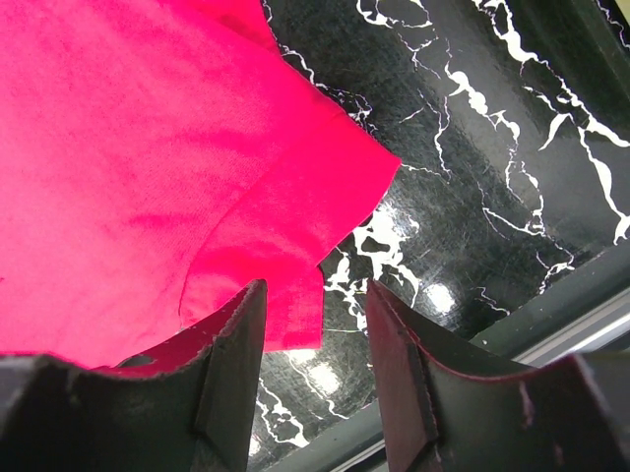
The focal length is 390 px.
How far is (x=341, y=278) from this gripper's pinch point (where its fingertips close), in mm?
98

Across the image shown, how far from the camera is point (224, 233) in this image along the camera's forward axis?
0.233m

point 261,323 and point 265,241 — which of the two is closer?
point 261,323

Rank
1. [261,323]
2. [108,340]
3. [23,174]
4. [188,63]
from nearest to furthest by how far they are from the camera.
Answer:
1. [261,323]
2. [188,63]
3. [23,174]
4. [108,340]

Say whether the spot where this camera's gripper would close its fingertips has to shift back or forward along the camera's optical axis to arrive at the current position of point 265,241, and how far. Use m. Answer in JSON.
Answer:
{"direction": "forward", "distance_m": 0.081}

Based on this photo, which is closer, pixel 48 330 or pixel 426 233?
pixel 426 233

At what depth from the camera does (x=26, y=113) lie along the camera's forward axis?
0.229 meters

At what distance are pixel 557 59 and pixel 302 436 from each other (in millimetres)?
287

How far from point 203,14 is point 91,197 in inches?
5.07

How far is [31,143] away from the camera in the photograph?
0.233 metres

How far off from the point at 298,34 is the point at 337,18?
2.3cm

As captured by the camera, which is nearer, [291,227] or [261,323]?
[261,323]

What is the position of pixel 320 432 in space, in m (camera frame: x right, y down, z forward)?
(0.001, 0.137, 0.273)

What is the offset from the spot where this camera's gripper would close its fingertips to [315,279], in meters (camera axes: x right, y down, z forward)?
(0.000, 0.005, 0.092)

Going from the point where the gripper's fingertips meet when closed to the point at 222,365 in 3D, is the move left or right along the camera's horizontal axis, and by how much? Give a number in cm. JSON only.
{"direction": "left", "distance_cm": 1.9}

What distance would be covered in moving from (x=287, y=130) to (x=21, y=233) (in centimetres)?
18.8

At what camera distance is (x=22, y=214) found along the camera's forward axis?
0.244 m

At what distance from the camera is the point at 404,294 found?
0.806 ft

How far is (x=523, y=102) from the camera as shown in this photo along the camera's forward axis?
21.5 cm

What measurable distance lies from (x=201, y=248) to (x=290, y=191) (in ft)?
0.218

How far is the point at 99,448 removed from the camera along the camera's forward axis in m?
0.044

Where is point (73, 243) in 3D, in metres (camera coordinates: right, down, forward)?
(-0.159, 0.002, 0.247)

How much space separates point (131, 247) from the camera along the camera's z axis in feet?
0.800

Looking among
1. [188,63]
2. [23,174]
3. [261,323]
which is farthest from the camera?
[23,174]

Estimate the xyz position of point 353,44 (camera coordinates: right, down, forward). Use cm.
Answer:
(1.9, -10.9, 21.3)

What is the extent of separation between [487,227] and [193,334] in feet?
0.641

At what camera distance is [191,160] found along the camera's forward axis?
227 mm
